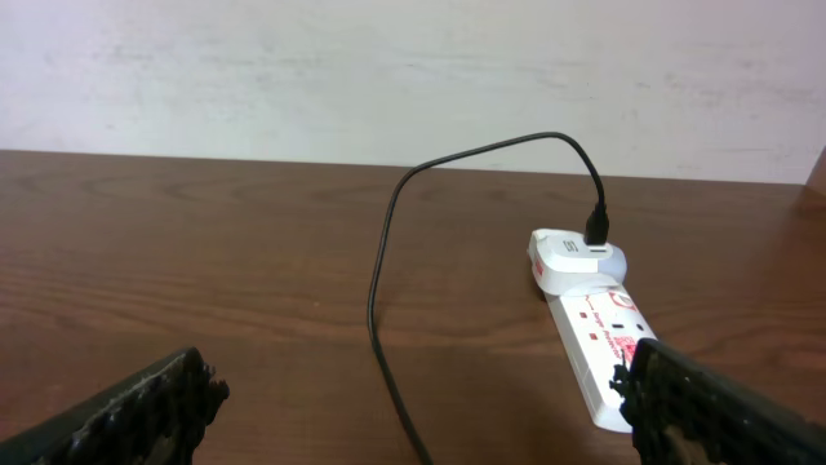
Q1. Check whether the white adapter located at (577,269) lies right of the TCP. (yes/no)
A1. Yes.

Q2. Tell me how much farther the gripper must advance to line up with the white adapter. (in cm)
A2. 21.5

